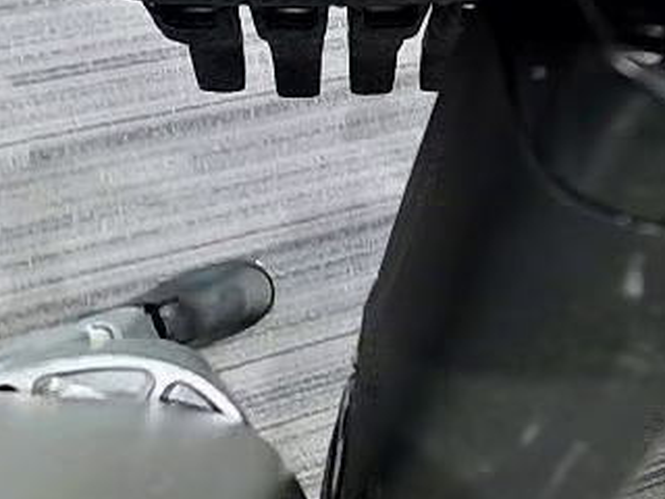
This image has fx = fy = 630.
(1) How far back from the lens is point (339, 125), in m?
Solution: 0.62 meters
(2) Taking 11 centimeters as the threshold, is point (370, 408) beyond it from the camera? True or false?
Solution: false
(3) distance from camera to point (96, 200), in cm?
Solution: 59 centimeters
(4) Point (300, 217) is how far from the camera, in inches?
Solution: 24 inches
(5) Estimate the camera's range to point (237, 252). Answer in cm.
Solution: 61 centimeters
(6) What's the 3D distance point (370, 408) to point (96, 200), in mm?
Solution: 565 millimeters
